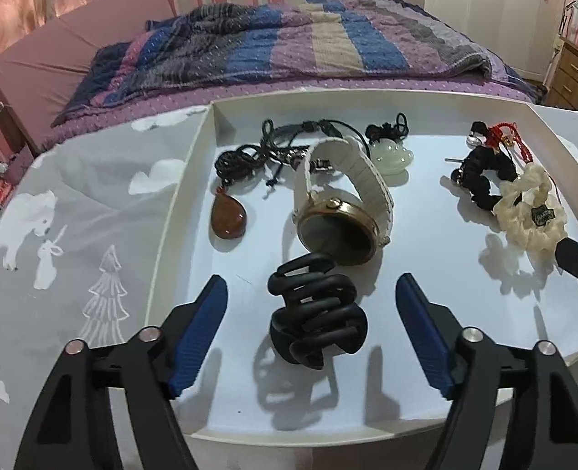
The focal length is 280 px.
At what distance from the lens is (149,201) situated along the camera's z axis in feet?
0.662

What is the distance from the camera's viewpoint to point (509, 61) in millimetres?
1600

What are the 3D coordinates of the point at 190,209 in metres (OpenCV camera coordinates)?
(-0.064, -0.015, 0.175)

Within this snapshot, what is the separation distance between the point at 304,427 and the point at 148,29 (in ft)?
8.060

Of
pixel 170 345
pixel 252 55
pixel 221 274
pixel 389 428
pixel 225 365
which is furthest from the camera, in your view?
pixel 252 55

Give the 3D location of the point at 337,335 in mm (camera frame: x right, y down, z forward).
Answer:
(17, 36, 96)

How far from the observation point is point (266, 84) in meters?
0.842

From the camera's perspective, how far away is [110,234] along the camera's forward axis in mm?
188

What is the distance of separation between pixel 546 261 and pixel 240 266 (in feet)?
0.698

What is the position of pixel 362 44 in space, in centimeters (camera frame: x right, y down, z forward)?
(26.9, -71.6, 86.5)

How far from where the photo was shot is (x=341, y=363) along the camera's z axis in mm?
129

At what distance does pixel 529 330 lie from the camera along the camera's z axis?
117 mm

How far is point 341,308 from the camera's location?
10.0 centimetres

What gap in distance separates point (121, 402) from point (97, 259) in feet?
0.347

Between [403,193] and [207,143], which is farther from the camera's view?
[207,143]

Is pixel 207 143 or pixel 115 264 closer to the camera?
pixel 115 264

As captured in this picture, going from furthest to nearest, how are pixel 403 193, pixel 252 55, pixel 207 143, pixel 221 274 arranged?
pixel 252 55 > pixel 207 143 > pixel 403 193 > pixel 221 274

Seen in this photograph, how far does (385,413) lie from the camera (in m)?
0.111

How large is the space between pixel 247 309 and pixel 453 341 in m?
0.109

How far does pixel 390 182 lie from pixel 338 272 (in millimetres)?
81

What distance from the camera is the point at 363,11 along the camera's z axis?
1235mm

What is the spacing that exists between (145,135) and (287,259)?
21.3 cm
